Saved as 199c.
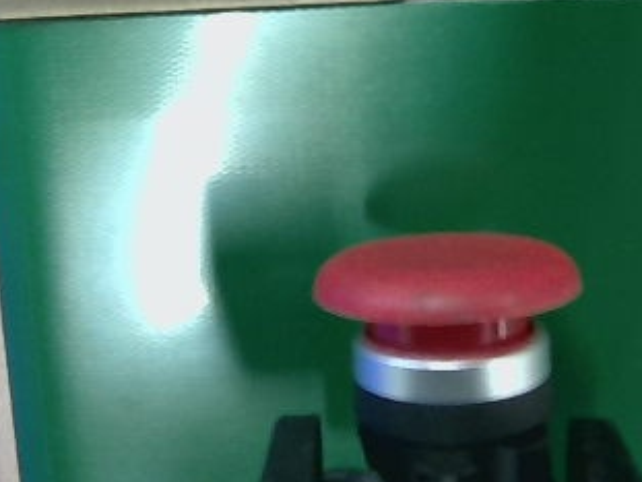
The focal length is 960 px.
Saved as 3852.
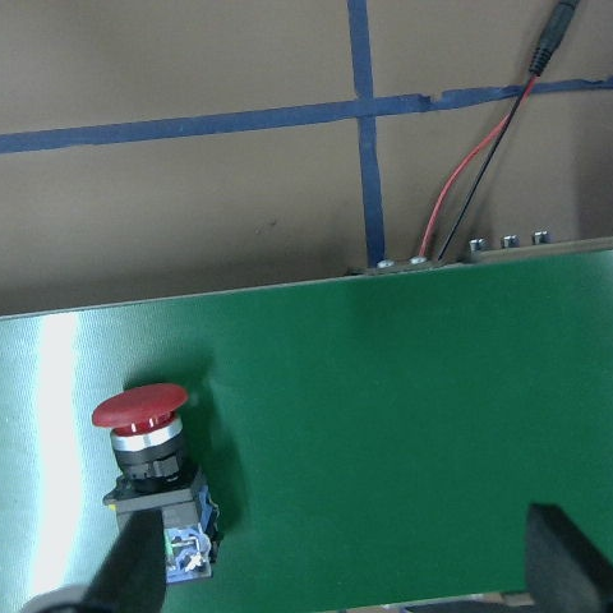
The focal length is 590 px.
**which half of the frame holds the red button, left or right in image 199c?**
right

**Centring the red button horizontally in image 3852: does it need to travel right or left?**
right

